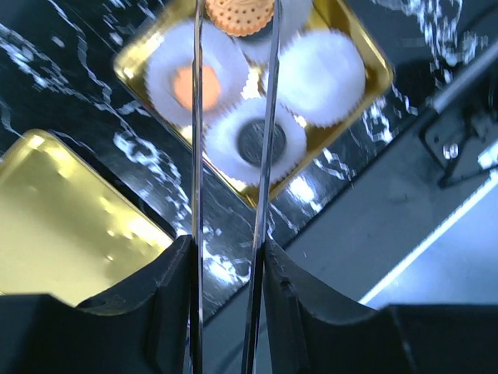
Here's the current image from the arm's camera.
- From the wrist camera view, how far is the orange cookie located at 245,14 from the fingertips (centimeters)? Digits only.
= 15.3
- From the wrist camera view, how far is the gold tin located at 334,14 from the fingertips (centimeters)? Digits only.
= 25.0
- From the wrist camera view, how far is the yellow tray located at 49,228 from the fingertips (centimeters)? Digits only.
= 24.8
